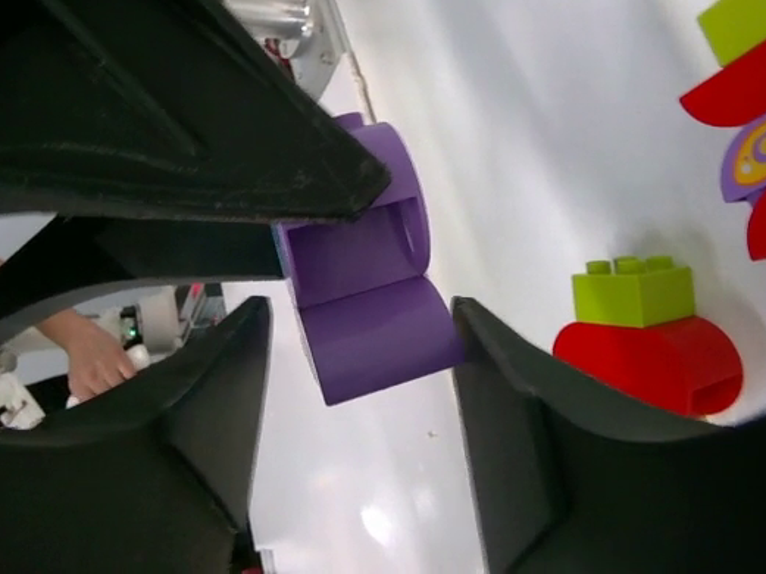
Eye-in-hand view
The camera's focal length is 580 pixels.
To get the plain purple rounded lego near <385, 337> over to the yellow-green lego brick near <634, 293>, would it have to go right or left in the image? right
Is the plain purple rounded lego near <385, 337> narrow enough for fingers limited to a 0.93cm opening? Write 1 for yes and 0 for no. 0
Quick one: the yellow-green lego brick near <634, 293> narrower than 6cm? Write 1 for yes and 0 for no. 1
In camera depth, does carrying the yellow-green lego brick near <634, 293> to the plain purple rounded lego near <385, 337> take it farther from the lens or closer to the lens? closer
